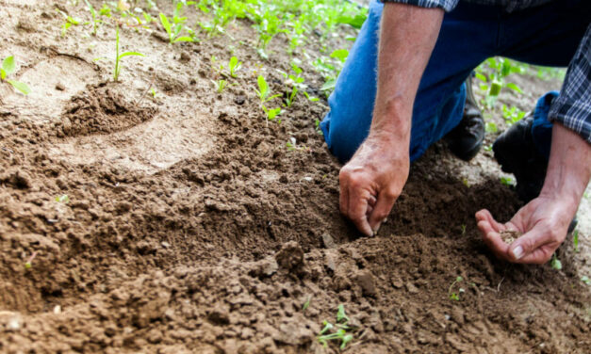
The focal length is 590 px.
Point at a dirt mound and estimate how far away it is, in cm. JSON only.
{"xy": [102, 112], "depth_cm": 124.1}
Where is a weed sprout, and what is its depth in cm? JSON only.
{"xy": [121, 56], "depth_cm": 130.1}
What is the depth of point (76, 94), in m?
1.254
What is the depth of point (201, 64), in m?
1.531
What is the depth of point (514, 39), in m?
1.384
